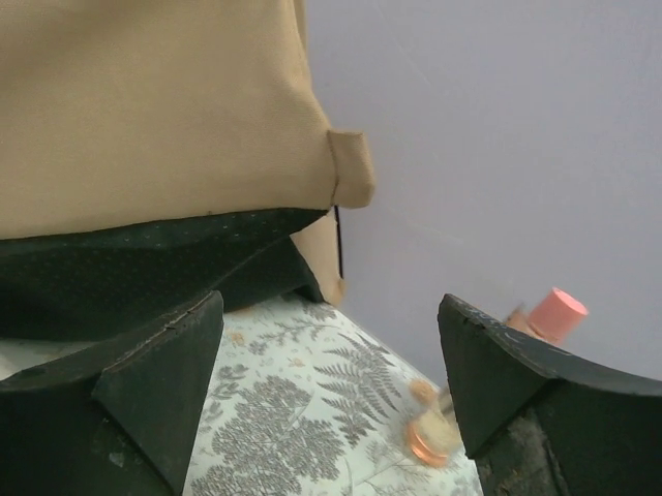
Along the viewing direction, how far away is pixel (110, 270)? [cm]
Pixel (110, 270) sits 24 centimeters from the camera.

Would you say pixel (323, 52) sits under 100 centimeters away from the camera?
Yes

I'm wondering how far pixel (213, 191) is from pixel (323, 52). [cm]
Pixel (323, 52) and pixel (213, 191) are 36 centimeters apart.

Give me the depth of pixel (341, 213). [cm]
Pixel (341, 213) is at a depth of 56 centimeters.

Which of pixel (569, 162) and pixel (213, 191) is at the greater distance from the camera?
Of pixel (569, 162) and pixel (213, 191), the one with the larger depth is pixel (569, 162).

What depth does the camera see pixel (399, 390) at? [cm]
The distance from the camera to pixel (399, 390) is 45 centimeters.

